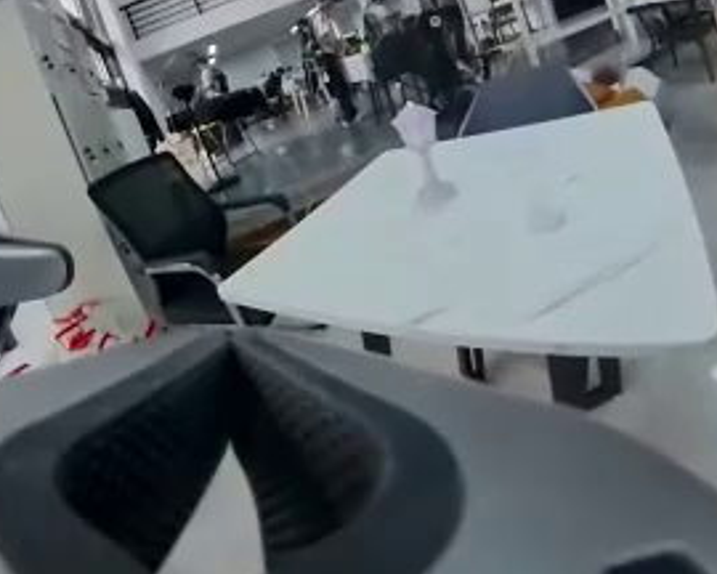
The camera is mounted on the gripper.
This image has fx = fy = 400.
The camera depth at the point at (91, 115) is 1.6 metres.
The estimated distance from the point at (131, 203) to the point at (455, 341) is 1.3 metres.
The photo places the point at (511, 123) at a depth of 1.2 metres.
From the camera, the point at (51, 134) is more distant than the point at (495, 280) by 0.7 metres.
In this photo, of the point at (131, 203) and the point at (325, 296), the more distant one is the point at (131, 203).
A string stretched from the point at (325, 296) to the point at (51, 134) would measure 1.4 metres.
